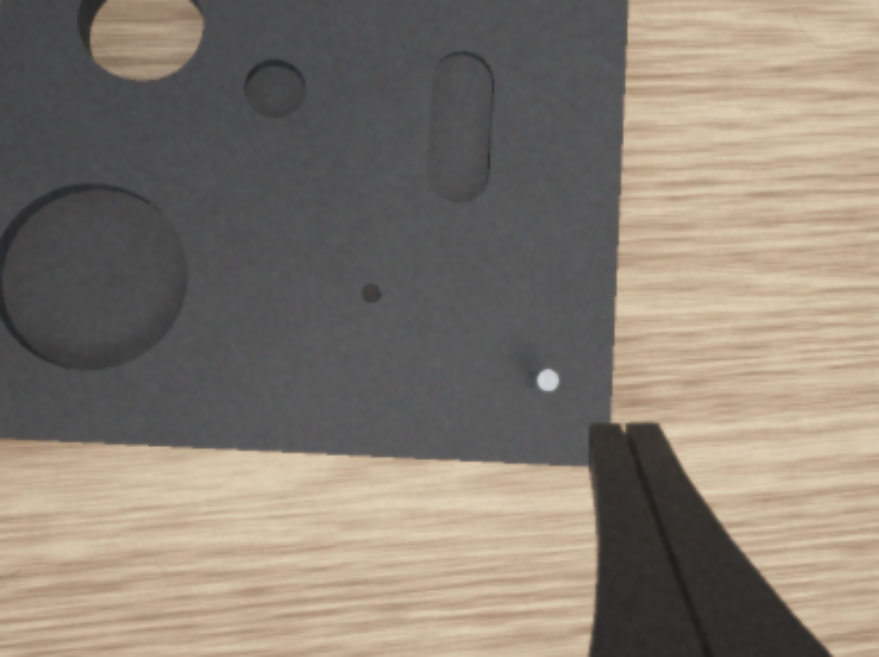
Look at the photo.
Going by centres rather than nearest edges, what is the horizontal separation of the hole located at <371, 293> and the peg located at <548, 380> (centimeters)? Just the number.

5.1

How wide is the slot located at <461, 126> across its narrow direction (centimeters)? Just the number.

1.7

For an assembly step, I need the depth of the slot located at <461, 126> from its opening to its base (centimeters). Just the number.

0.4

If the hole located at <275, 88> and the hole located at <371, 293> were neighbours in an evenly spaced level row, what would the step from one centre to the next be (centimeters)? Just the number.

6.1

